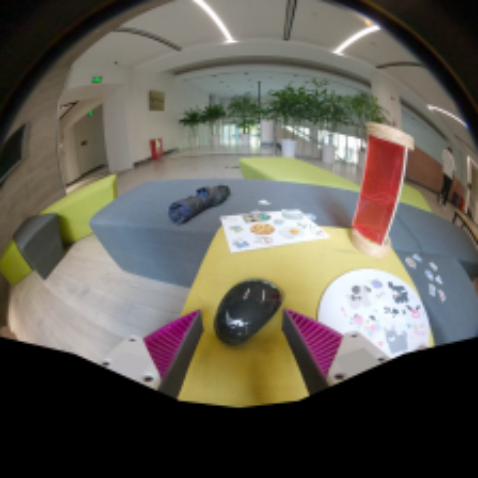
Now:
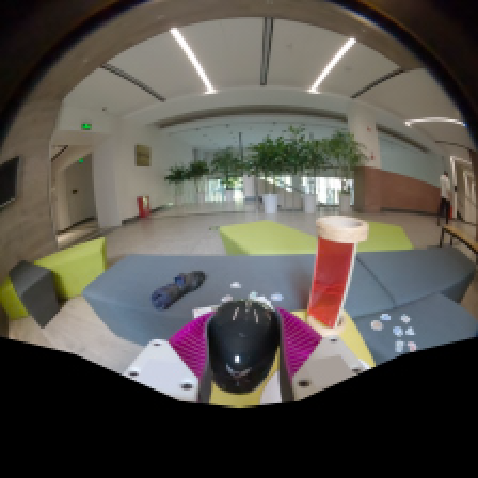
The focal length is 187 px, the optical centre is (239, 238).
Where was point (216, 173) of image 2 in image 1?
[233, 117]
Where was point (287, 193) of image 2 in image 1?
[305, 142]
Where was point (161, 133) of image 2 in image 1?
[175, 79]
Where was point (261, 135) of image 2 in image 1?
[282, 84]
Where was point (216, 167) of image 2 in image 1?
[233, 111]
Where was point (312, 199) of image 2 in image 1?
[331, 150]
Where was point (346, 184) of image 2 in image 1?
[366, 143]
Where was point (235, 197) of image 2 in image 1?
[252, 141]
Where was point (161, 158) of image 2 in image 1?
[175, 103]
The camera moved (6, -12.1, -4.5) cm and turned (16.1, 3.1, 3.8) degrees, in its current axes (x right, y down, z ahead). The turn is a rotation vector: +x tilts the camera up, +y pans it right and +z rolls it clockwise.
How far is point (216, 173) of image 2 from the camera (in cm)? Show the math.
In image 1: (233, 117)
Lens distortion: too large to triangulate
Depth ~ 583.9 cm
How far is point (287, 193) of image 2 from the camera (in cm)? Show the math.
In image 1: (305, 142)
Lens distortion: too large to triangulate
Depth ~ 458.6 cm
